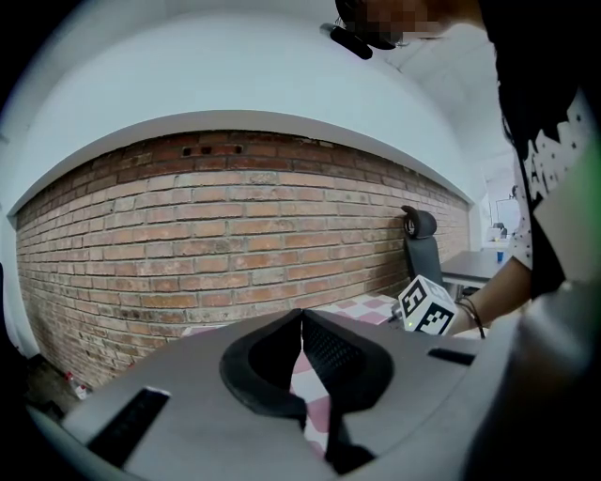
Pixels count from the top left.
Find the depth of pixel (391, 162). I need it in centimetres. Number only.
69.6
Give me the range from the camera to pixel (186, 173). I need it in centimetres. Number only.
39.2
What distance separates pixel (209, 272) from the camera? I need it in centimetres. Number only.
42.0
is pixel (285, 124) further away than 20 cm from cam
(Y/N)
Y
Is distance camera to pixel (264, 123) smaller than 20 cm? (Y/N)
N
